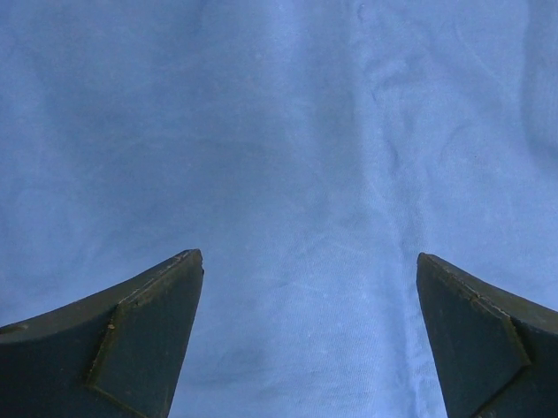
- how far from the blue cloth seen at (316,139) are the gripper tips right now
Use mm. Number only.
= 89
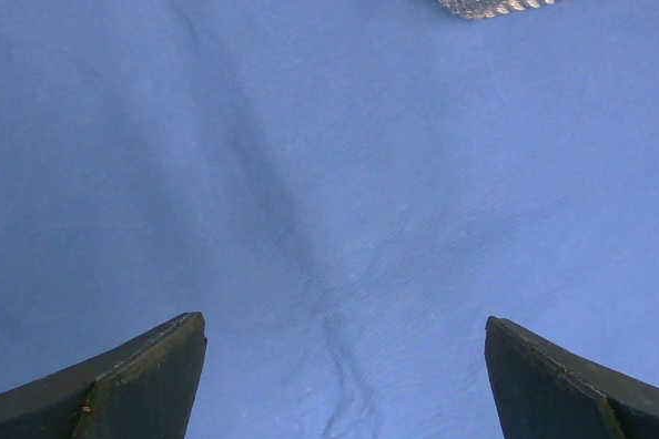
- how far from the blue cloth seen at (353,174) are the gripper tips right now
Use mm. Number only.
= 116
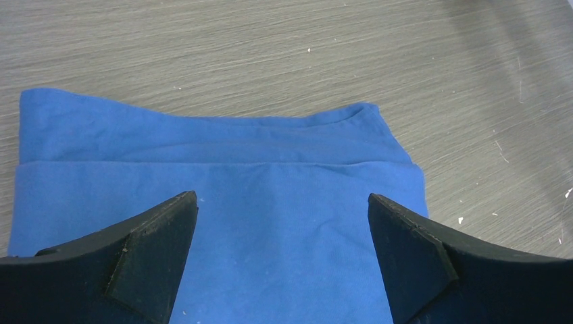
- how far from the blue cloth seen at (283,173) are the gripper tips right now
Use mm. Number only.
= 115
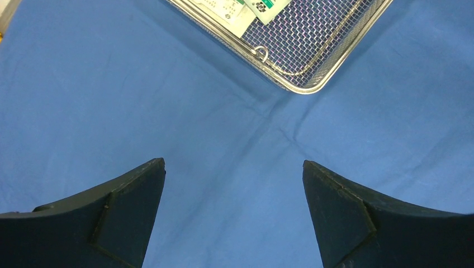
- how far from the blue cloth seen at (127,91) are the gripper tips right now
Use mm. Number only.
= 242
